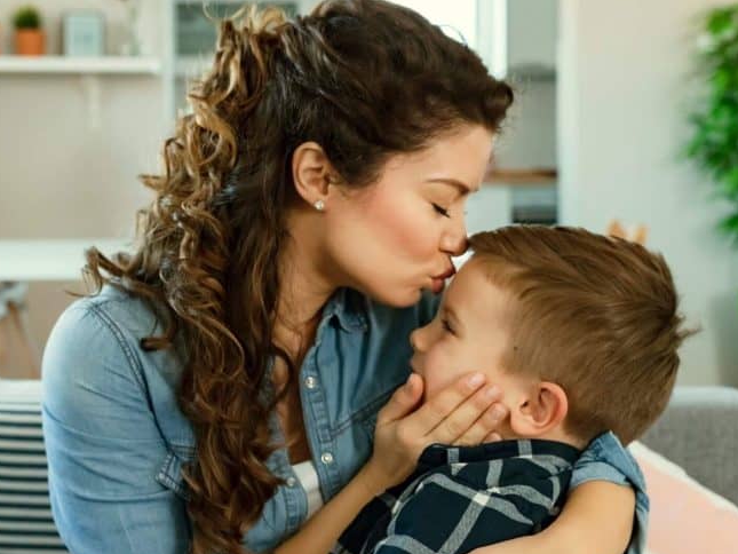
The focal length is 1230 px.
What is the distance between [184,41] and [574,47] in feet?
6.28

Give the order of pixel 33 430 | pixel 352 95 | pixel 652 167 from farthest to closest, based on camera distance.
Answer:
pixel 652 167, pixel 33 430, pixel 352 95

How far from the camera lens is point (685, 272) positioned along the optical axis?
212 inches

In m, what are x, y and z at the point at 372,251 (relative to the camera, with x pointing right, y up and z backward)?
(0.00, 0.03, -1.24)

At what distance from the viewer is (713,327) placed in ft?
17.7

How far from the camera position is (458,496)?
1142 millimetres

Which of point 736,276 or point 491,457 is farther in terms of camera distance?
point 736,276

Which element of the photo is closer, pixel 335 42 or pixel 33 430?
pixel 335 42

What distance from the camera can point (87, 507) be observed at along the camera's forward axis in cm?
121

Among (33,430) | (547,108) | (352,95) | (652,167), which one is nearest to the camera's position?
(352,95)

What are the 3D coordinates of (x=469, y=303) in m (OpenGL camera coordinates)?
(0.10, -0.03, -1.27)

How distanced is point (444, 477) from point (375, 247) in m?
0.24

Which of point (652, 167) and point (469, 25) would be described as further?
point (469, 25)

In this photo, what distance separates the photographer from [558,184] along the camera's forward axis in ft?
19.3

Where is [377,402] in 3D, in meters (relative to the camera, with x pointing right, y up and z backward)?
(0.01, -0.14, -1.37)

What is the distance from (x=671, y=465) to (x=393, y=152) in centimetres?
74

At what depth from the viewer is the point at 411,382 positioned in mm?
1237

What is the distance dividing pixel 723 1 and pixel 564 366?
14.7 feet

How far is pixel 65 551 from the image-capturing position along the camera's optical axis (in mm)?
1640

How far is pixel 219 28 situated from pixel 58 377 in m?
0.40

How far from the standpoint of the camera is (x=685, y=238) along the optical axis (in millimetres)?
5362

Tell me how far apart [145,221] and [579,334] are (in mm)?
471

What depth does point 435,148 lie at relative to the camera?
121 cm
